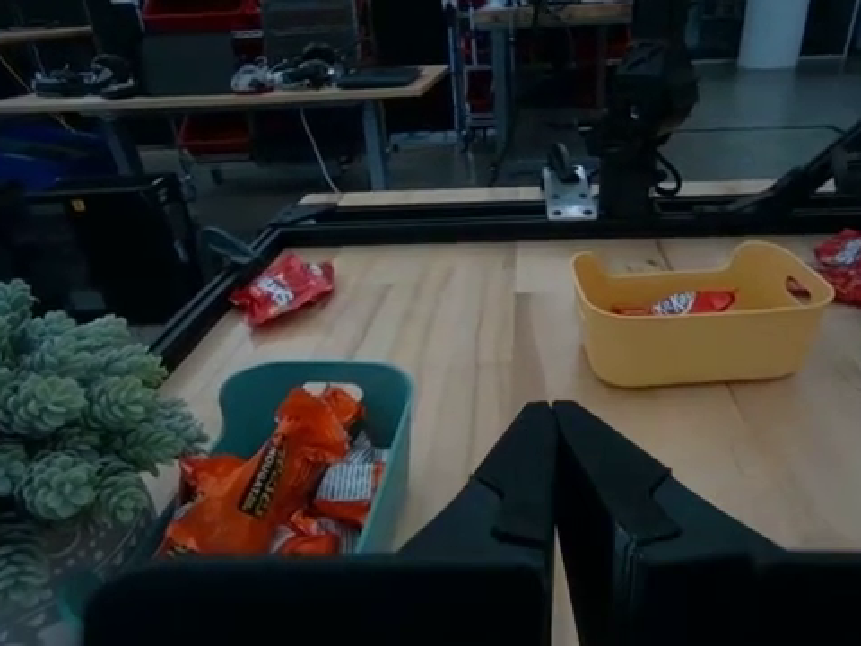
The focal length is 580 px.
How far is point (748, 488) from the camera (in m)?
0.30
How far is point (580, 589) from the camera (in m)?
0.08
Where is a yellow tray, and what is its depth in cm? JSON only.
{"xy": [743, 343], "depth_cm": 35.2}
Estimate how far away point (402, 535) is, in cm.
28.7
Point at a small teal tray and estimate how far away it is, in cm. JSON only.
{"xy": [257, 388], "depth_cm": 31.1}
